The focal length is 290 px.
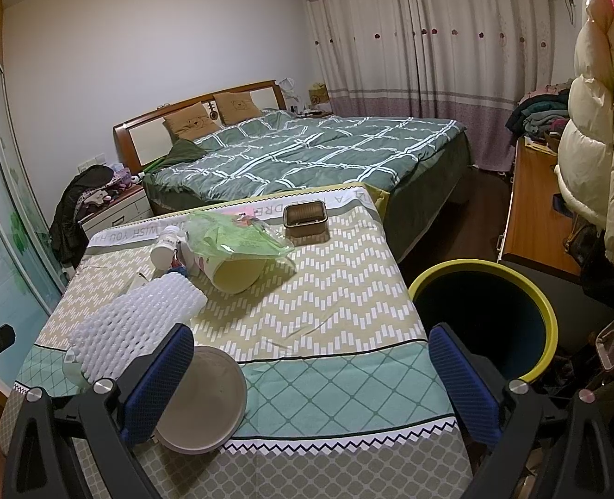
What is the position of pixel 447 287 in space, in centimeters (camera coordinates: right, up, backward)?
(22.2, -6.1, -41.1)

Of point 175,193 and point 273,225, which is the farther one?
point 175,193

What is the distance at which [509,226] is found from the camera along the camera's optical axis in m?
0.67

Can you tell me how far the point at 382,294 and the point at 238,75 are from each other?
120.32 inches

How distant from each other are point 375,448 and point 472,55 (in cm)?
308.5

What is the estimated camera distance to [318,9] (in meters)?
2.61

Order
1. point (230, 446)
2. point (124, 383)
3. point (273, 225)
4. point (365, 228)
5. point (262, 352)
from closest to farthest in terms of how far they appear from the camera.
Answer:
point (124, 383) < point (230, 446) < point (262, 352) < point (365, 228) < point (273, 225)

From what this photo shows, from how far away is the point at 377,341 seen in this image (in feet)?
0.87

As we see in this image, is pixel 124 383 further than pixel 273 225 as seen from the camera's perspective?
No

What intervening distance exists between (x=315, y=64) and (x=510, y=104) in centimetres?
242.0

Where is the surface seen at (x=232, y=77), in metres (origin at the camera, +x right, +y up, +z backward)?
(-0.785, 1.810, -2.528)

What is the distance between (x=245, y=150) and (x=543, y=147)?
1945mm

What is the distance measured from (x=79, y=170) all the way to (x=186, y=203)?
50.11 inches

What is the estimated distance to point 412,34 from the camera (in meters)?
2.18

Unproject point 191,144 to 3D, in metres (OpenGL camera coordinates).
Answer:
(-0.898, 0.809, -1.971)

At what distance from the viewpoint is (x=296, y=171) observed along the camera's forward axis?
3.986ft

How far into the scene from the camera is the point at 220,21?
2.16 m

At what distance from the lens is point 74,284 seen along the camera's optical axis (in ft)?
1.42

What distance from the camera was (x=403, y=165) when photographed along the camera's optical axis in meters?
1.15

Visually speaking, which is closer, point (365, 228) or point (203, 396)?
point (203, 396)

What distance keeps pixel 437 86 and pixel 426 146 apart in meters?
1.64

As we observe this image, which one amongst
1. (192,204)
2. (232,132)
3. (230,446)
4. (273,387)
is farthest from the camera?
(232,132)

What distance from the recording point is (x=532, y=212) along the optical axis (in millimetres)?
710
